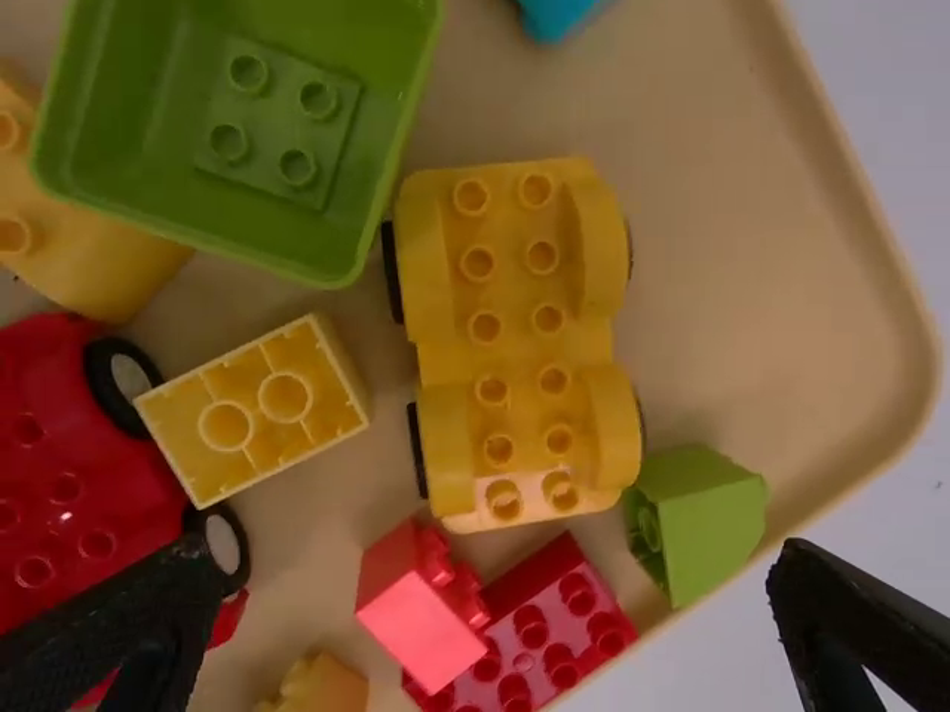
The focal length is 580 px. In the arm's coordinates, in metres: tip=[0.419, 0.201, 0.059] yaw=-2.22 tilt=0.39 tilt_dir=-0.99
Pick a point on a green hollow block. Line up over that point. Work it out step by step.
Green hollow block: at (693, 508)
Going straight down, the gripper lands at: (462, 481)
Offset right in the image: about 0.062 m
Offset up in the image: about -0.011 m
Image right, in the arm's axes = (cos(yaw), sin(yaw)) = (cos(-2.22), sin(-2.22)) = (-0.605, -0.797)
Image up, in the arm's axes = (-sin(yaw), cos(yaw)) = (0.797, -0.605)
Move = offset right * image right + offset up * image up = 0.062 * (-0.605, -0.797) + (-0.011) * (0.797, -0.605) = (-0.046, -0.043) m
New position = tip + move = (0.419, 0.201) + (-0.046, -0.043) = (0.373, 0.158) m
Distance to move = sqrt((-0.046)^2 + (-0.043)^2) = 0.063 m
Lined up before moving (within 0.02 m)? 0.063 >= 0.02, so no
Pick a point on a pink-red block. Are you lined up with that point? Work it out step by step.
Pink-red block: at (420, 607)
Going straight down, the gripper lands at: (462, 481)
Offset right in the image: about -0.011 m
Offset up in the image: about -0.033 m
Image right, in the arm's axes = (cos(yaw), sin(yaw)) = (cos(-2.22), sin(-2.22)) = (-0.605, -0.797)
Image up, in the arm's axes = (-sin(yaw), cos(yaw)) = (0.797, -0.605)
Move = offset right * image right + offset up * image up = -0.011 * (-0.605, -0.797) + (-0.033) * (0.797, -0.605) = (-0.020, 0.029) m
New position = tip + move = (0.419, 0.201) + (-0.020, 0.029) = (0.399, 0.230) m
Distance to move = sqrt((-0.020)^2 + 0.029^2) = 0.035 m
Lined up (within 0.02 m)? 0.035 >= 0.02, so no
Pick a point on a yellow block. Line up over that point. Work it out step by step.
Yellow block: at (282, 399)
Going straight down, the gripper lands at: (462, 481)
Offset right in the image: about -0.045 m
Offset up in the image: about 0.020 m
Image right, in the arm's axes = (cos(yaw), sin(yaw)) = (cos(-2.22), sin(-2.22)) = (-0.605, -0.797)
Image up, in the arm's axes = (-sin(yaw), cos(yaw)) = (0.797, -0.605)
Move = offset right * image right + offset up * image up = -0.045 * (-0.605, -0.797) + 0.020 * (0.797, -0.605) = (0.043, 0.024) m
New position = tip + move = (0.419, 0.201) + (0.043, 0.024) = (0.462, 0.225) m
Distance to move = sqrt(0.043^2 + 0.024^2) = 0.049 m
Lined up before moving (within 0.02 m)? 0.049 >= 0.02, so no
